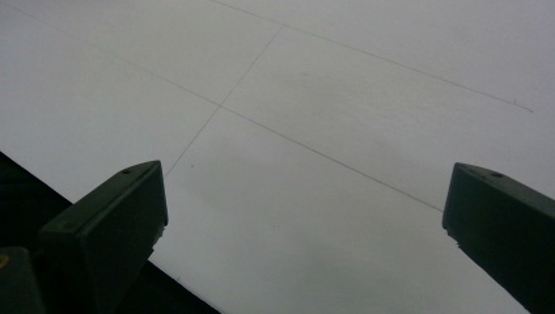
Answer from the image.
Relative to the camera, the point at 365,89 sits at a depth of 0.204 m.
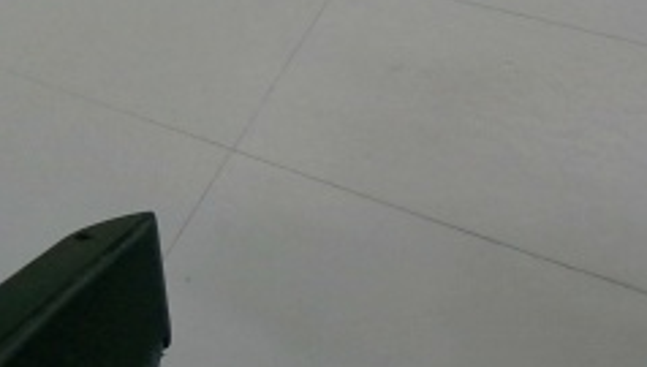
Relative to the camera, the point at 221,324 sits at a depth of 0.190 m.
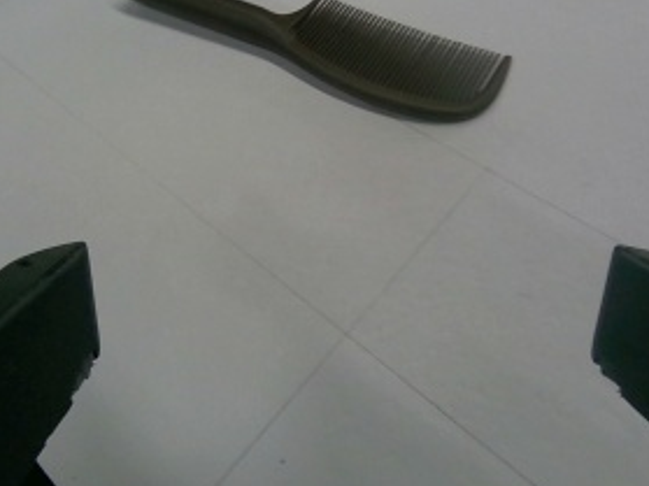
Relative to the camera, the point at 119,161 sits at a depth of 0.238 m.
